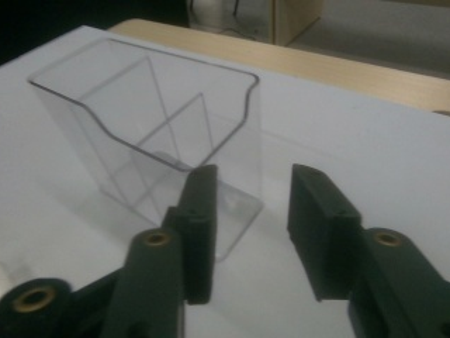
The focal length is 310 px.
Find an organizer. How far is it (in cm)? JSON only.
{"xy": [155, 111], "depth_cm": 22.6}
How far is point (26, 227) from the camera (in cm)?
23.3
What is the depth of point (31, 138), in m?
0.312
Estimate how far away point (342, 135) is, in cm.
26.5
